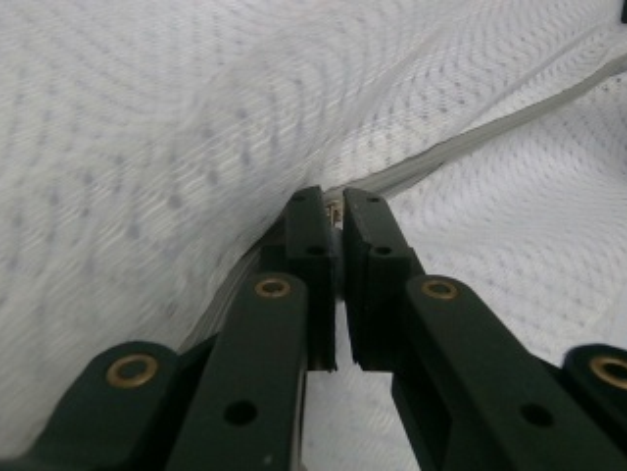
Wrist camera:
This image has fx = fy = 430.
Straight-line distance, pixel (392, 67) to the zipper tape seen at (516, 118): 6.1 cm.
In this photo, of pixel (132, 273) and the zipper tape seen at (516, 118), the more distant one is the zipper tape seen at (516, 118).
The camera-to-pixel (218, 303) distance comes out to 10.1 cm.
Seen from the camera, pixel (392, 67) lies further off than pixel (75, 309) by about 6.3 cm.
